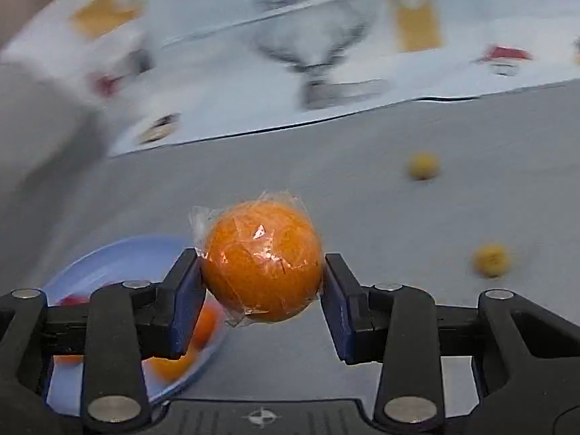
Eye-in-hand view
From this photo, how wide is the orange fruit at (263, 249)? (Unit: inches) Answer in JSON.
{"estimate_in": 1.2}
What's the camera depth reading for the orange fruit at (263, 249)? (Unit: inches) Answer in JSON.
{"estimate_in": 5.0}
How far would I have to move to get from the plate at (151, 255) to the orange fruit at (263, 249) in a straight line? (Unit: inches) Answer in JSON.
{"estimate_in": 14.4}
